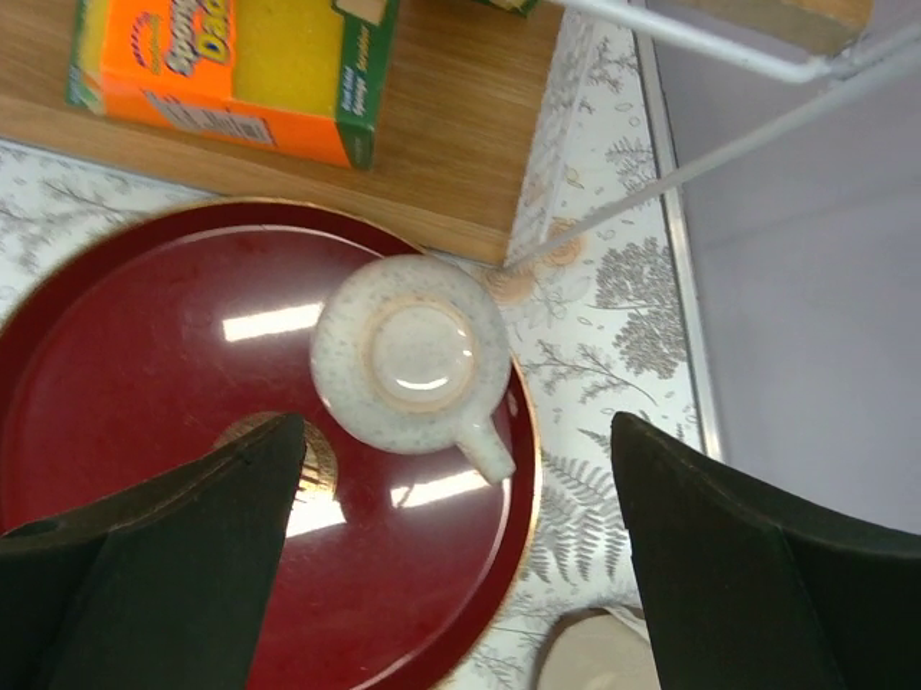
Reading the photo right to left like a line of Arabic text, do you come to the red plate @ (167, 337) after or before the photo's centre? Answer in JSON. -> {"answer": "after"}
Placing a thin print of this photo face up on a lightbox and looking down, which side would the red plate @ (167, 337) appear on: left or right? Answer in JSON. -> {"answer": "left"}
